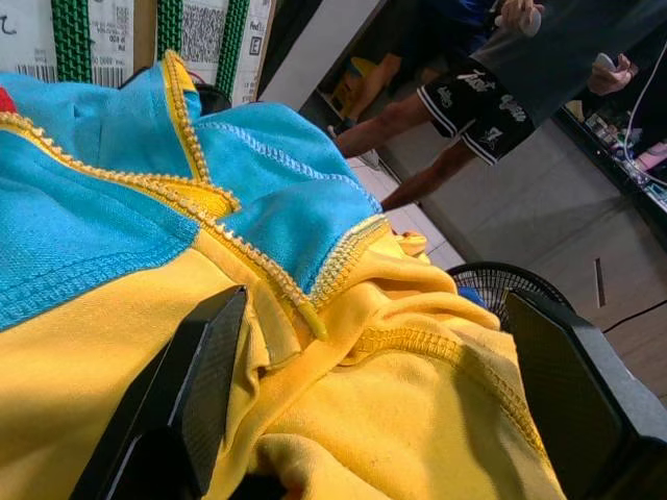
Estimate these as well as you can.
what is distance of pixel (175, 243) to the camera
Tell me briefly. Depth: 122 millimeters.
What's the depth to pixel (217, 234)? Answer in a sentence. I'd estimate 126 millimeters.
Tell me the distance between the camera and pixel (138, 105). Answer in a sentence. Pixel (138, 105) sits about 147 millimeters away.
